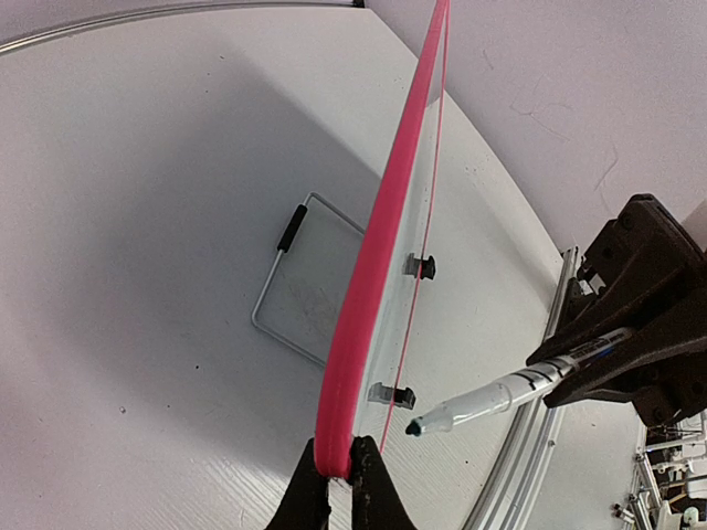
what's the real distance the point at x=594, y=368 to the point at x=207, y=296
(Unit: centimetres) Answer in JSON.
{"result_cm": 26.9}
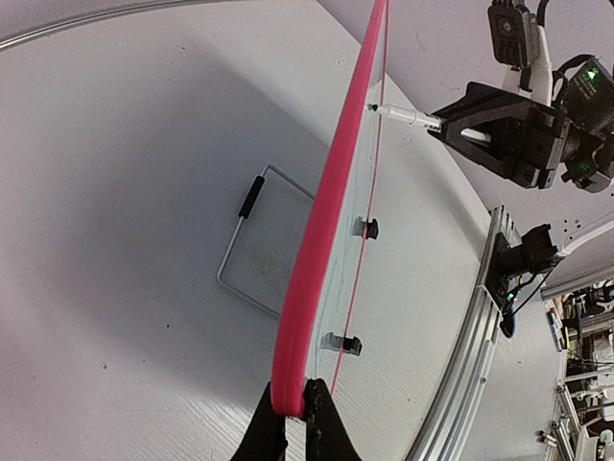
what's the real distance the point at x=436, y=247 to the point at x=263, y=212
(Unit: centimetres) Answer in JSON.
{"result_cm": 32.4}
